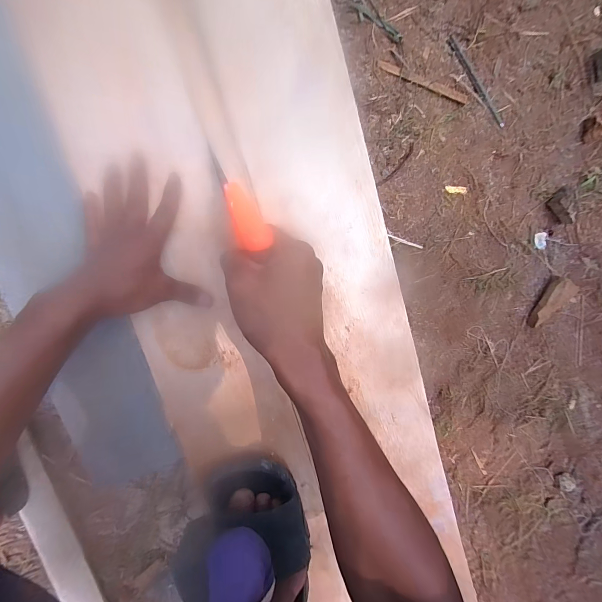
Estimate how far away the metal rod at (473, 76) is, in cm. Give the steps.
Opposite edges: (448, 36), (501, 128)
Actual span ≈ 20.5 cm
Apparent span = √((501 − 448)² + (128 − 36)²) = 106 px
Focal length ≈ 310 px
Distance from the camera = focal length × actual span / apparent span = 310 × 20.5 / 106 = 60.0 cm
